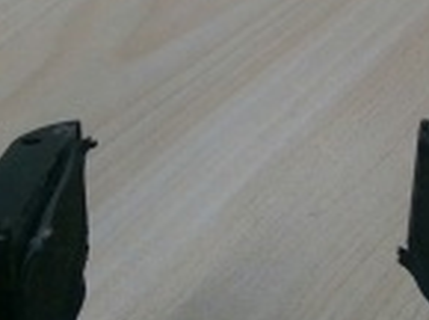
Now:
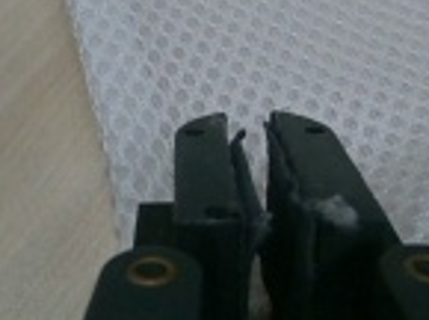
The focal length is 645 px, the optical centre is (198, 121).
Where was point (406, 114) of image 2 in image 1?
out of view
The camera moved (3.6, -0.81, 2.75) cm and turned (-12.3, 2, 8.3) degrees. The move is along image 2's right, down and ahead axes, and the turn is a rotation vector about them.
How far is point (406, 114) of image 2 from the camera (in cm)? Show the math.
Same point in image 1: out of view, so can't triangulate
Estimated depth: about 11.1 cm
